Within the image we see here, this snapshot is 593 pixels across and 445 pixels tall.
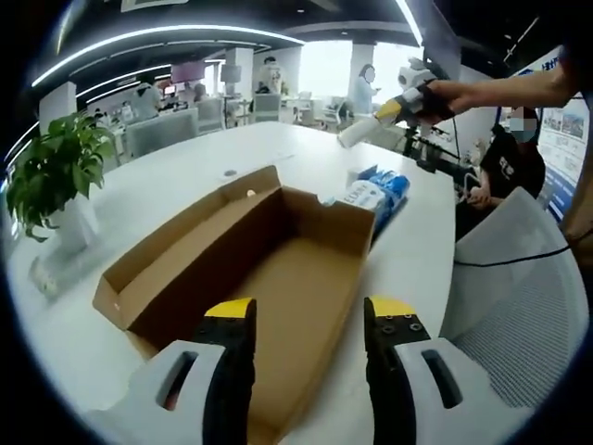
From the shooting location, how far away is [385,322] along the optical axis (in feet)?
0.254

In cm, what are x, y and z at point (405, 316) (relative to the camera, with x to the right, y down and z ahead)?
(4.9, 4.9, 7.7)

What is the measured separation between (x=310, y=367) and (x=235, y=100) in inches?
164.14

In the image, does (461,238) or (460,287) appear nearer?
(460,287)

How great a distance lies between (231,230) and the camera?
22.2cm

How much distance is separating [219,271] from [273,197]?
13.4cm

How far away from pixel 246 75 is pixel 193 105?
3380 millimetres

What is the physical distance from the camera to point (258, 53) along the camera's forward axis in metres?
4.419

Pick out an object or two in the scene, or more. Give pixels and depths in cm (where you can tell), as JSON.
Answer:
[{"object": "potted plant", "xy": [55, 181]}, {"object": "brown cardboard shoe box", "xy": [279, 249], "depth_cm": 31.2}, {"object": "grey mesh chair", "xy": [520, 306]}, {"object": "white soft roll", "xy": [359, 133], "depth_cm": 29.9}]

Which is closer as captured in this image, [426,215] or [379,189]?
[379,189]

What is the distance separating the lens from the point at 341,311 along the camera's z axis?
0.229 metres

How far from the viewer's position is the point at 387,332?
7.0 centimetres

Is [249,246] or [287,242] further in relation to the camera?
[287,242]

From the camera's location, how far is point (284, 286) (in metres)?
0.258

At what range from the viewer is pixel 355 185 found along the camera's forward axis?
37.7cm

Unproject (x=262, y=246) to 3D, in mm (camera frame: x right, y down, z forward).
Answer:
(-65, 47, 296)

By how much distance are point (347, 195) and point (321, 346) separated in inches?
9.91

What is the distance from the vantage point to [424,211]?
1.471 ft
